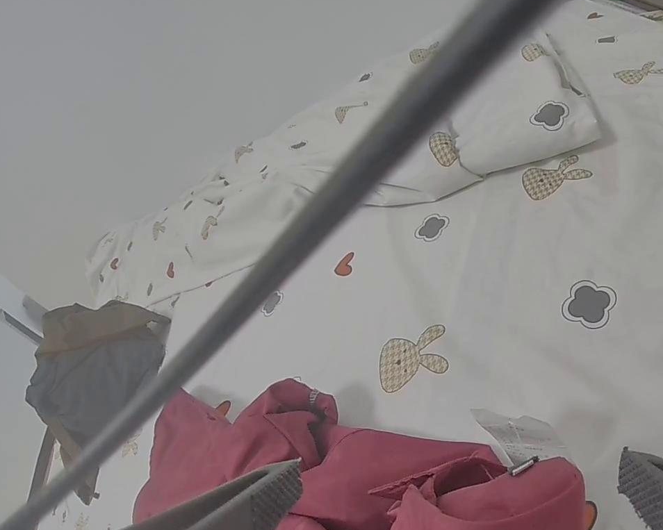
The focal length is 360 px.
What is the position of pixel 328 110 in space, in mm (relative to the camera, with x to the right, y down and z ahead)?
(-22, -366, 850)

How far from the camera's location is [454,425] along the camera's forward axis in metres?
0.266

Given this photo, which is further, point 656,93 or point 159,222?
point 159,222

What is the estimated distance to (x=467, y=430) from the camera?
0.256m

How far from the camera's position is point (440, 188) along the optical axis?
45.2 cm

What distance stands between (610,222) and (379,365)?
0.277 metres

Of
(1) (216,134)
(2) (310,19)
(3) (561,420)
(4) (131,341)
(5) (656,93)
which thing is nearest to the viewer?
(3) (561,420)

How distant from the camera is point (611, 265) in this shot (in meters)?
0.249

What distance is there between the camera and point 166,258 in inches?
41.83

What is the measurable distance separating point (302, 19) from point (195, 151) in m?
0.540

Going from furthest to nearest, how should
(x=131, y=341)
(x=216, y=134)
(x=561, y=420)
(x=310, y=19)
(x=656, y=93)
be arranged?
1. (x=216, y=134)
2. (x=310, y=19)
3. (x=131, y=341)
4. (x=656, y=93)
5. (x=561, y=420)

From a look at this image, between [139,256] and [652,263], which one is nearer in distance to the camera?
[652,263]

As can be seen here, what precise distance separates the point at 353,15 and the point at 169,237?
0.776 metres

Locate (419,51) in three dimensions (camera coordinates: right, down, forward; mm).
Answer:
(184, -535, 813)

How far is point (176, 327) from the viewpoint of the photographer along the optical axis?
80.5 centimetres

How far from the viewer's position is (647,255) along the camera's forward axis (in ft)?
0.751

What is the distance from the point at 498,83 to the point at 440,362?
409mm

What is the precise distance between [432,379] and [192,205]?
885 mm

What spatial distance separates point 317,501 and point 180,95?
3.844 ft

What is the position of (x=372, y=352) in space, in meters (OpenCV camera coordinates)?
(0.041, 0.093, 0.379)

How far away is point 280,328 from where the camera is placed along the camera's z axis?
1.726 feet

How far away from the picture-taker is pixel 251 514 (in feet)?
0.247

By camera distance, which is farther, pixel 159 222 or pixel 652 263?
pixel 159 222
